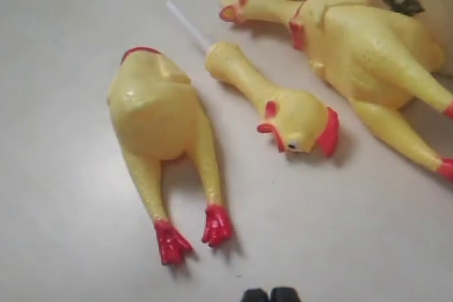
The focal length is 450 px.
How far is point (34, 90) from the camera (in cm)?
54.0
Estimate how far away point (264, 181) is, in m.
0.40
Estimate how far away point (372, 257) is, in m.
0.34
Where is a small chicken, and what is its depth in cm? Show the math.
Position in the image: (157, 114)
Opposite edges: (127, 166), (213, 135)
Apparent size = sqrt((213 - 127)^2 + (166 - 135)^2) = 91 px
Physical size: about 8.1 cm
Distance = focal length * physical size / apparent size = 450 * 8.1 / 91 = 40.1 cm
